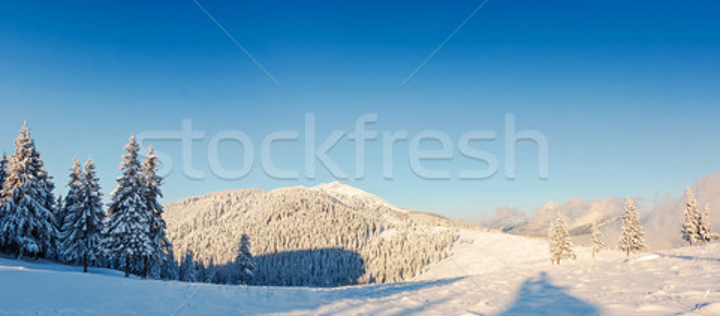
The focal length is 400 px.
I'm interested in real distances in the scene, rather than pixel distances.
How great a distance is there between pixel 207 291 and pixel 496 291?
11296 mm

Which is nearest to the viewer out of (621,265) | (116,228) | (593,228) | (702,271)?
(702,271)

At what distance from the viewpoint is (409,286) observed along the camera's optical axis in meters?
21.6

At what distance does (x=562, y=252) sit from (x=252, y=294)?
2474 inches

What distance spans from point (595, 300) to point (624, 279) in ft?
12.8

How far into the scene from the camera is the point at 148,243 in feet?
115

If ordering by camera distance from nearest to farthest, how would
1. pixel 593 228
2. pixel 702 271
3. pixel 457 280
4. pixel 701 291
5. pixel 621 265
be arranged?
pixel 701 291
pixel 702 271
pixel 621 265
pixel 457 280
pixel 593 228

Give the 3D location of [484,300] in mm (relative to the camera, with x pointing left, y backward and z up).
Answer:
(-3979, -13425, -4582)

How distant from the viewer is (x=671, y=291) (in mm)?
10972

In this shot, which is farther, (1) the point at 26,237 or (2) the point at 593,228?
(2) the point at 593,228

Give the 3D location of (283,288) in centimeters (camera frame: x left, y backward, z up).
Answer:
(381, -1990, -639)

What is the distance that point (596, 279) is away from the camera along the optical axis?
614 inches

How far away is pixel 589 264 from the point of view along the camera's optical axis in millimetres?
21883

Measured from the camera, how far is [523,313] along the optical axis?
1091 centimetres

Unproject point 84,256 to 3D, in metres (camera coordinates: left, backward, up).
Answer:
(26.94, -38.31, -9.60)

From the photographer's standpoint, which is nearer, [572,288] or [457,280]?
[572,288]

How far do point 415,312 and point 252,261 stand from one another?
46.4 meters

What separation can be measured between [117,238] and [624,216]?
65206mm

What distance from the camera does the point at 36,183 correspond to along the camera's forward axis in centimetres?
3685

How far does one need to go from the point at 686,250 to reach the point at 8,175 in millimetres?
53842

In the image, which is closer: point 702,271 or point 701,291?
point 701,291

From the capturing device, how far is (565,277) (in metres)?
17.4

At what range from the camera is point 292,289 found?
63.8 feet
